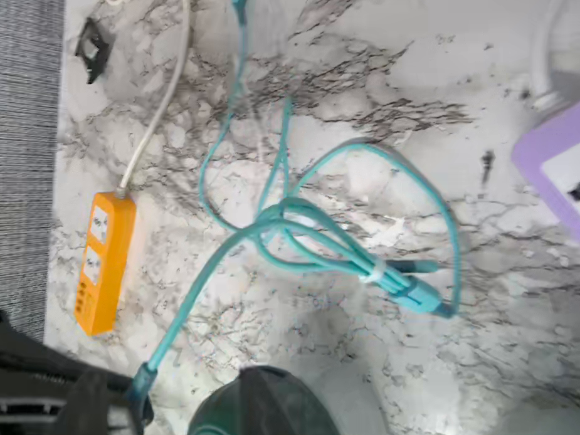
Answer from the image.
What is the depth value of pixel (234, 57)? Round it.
Around 15 in.

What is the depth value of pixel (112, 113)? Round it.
Around 19 in.

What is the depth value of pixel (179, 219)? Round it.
Around 17 in.

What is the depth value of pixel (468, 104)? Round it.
Around 11 in.

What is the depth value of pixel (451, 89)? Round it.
Around 11 in.

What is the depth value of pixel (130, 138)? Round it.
Around 19 in.

